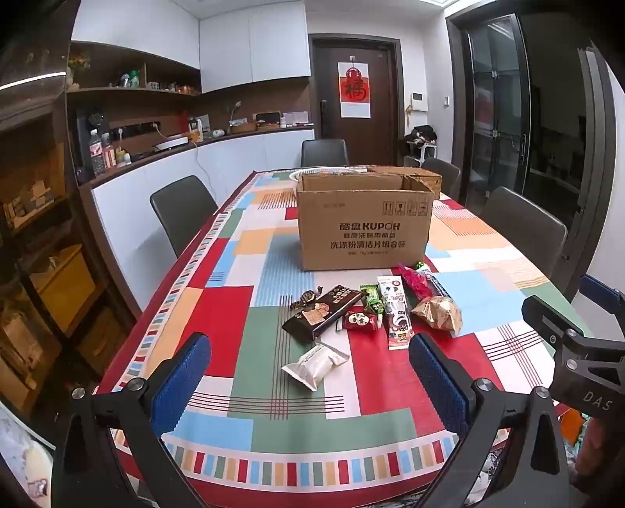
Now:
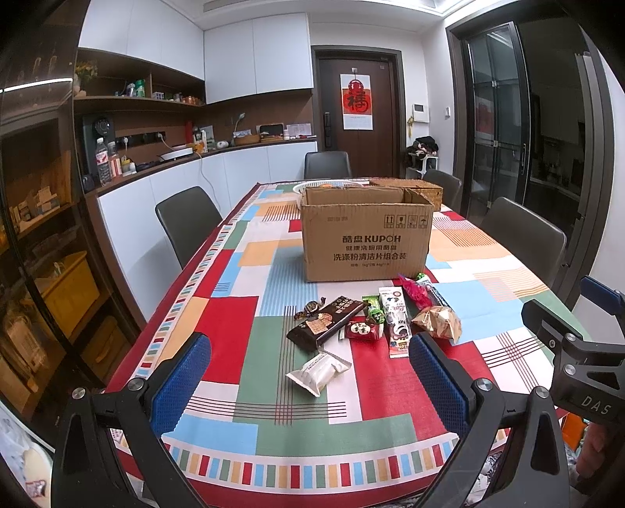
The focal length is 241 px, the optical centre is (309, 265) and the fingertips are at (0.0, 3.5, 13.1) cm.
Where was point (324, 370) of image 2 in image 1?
[321, 363]
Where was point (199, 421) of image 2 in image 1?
[194, 416]
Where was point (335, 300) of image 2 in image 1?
[332, 289]
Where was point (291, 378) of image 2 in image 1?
[287, 371]
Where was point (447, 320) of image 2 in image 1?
[447, 311]
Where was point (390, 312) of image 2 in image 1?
[388, 302]
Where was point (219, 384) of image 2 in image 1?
[214, 378]
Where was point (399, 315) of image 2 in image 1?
[398, 305]
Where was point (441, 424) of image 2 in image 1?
[441, 423]
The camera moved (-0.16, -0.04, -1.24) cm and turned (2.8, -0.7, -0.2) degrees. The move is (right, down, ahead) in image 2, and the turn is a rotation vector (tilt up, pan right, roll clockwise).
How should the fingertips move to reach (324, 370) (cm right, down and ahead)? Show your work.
Same point in image 1: (321, 363)
Lens distortion: small
Without the rotation = (321, 363) rotated by (-2.8, 0.7, 0.2) degrees = (324, 377)
Disparity in y = 377 - 370 = 7 px, too small to triangulate
Estimated depth ≈ 25.6 cm
Right of the camera ≈ 1.8 cm
Down from the camera ≈ 11.9 cm
From the fingertips = (right, down, depth) - fingertips = (1.8, 11.9, 25.6) - (0.0, 3.5, 13.1) = (1.8, 8.4, 12.5) cm
Between the fingers? no
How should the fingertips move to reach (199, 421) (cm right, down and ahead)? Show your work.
Same point in image 1: (194, 416)
Lens distortion: too large to triangulate
Estimated depth ≈ 21.8 cm
Right of the camera ≈ -13.0 cm
Down from the camera ≈ 18.3 cm
From the fingertips = (right, down, depth) - fingertips = (-13.0, 18.3, 21.8) - (0.0, 3.5, 13.1) = (-13.0, 14.8, 8.7) cm
Between the fingers? no
